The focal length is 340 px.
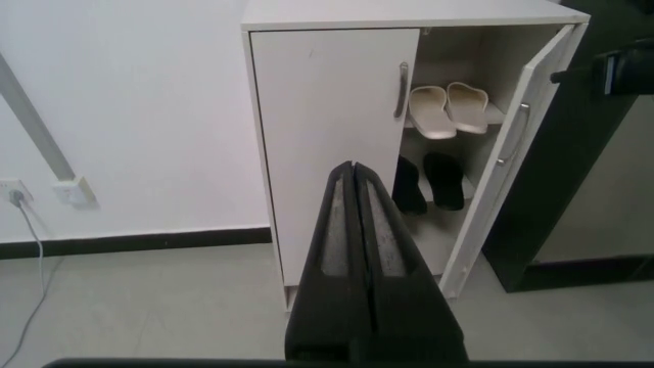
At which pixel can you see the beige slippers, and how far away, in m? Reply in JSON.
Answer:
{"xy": [449, 107], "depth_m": 0.653}

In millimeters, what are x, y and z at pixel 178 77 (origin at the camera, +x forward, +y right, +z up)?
(731, -322, 243)

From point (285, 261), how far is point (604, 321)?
928mm

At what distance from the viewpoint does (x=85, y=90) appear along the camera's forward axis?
0.732 metres

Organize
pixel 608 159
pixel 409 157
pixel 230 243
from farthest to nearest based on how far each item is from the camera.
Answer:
pixel 230 243 → pixel 409 157 → pixel 608 159

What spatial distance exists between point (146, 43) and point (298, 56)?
416 millimetres

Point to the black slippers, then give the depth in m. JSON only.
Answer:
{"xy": [444, 182], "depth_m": 0.794}

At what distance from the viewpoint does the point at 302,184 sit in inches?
23.91

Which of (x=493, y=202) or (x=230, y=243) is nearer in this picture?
(x=493, y=202)

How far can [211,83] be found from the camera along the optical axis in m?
0.746

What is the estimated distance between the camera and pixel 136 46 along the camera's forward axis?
0.687 m

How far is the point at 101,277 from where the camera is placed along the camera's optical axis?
0.987 metres

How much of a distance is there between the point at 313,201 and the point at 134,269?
69.9 cm

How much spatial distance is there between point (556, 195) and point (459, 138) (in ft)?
0.817

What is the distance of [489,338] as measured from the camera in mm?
885

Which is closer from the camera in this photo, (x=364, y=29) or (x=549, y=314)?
(x=364, y=29)

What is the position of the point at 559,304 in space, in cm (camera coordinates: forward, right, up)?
(96.7, 68.4, -33.8)

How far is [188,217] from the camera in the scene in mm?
994

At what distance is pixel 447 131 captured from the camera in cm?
57.6
